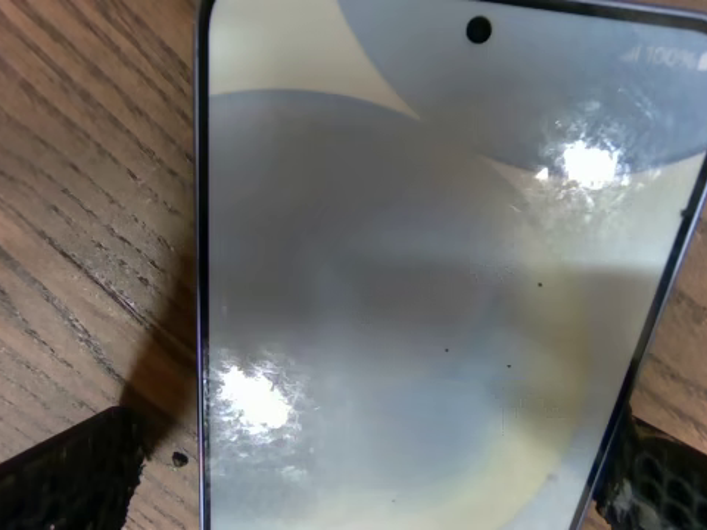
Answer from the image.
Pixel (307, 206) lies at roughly 0.079 meters from the camera.
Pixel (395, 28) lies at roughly 0.069 meters from the camera.
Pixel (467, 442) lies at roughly 0.093 meters from the camera.
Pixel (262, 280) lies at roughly 0.084 meters from the camera.
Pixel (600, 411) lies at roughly 0.090 meters from the camera.
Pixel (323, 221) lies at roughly 0.079 meters from the camera.
